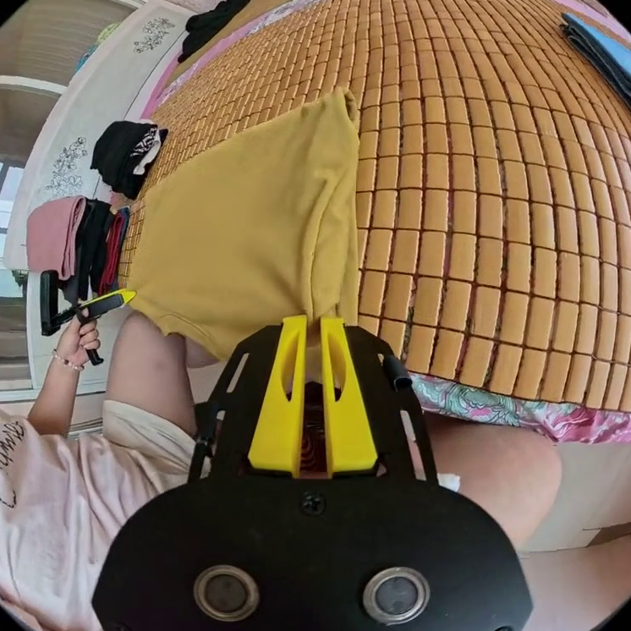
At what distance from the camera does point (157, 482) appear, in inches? 9.9 inches.
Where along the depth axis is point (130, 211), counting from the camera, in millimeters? It's 631 millimeters away.
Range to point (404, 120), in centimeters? 19.8 centimeters, roughly.
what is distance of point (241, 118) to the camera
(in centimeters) 33.8 centimeters from the camera.
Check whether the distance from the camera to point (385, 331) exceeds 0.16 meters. yes
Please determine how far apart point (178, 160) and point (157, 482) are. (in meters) I'd say 0.678 meters.
